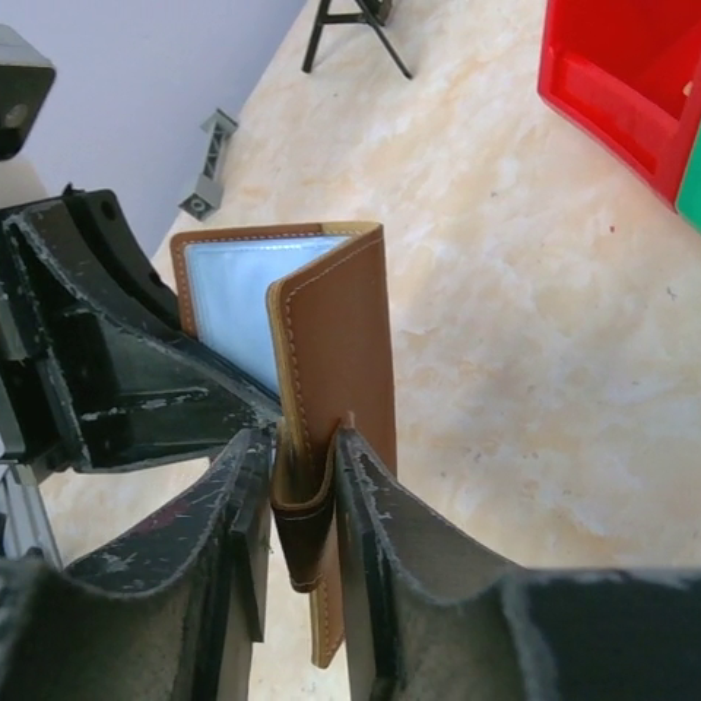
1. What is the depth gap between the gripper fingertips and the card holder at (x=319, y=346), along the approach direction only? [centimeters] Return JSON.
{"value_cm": 1.6}
